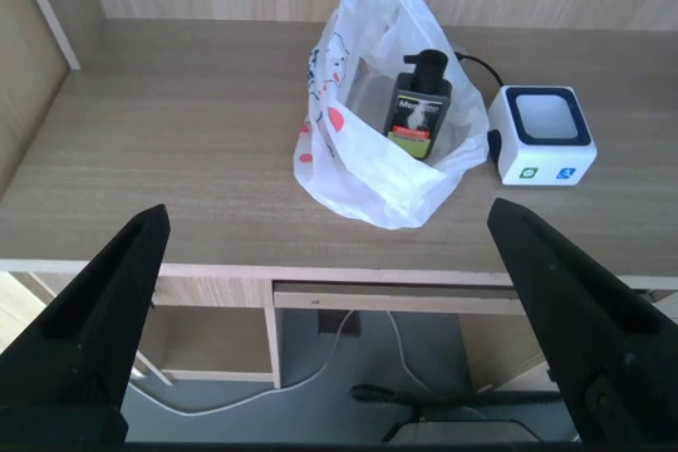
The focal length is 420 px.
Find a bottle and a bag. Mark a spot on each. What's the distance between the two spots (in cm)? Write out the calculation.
Bottle: at (418, 107), depth: about 45.4 cm
Bag: at (371, 176), depth: about 41.7 cm
Gap across the image: about 10.1 cm
Depth gap = 45.4 - 41.7 = 3.7 cm
Straight-line distance = sqrt(gap across the image^2 + depth gap^2) = sqrt(10.1^2 + 3.7^2) = 10.8 cm
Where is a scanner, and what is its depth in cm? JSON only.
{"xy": [540, 126], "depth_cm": 47.6}
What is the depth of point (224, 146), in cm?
52.4
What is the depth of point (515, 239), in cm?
11.3
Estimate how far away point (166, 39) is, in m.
0.655
